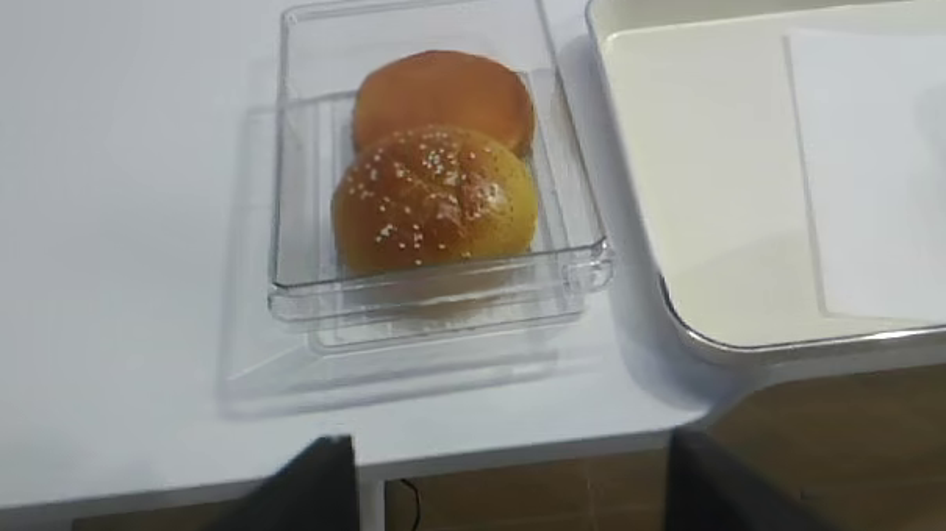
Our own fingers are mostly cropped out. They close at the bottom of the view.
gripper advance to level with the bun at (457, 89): 30.8 centimeters.
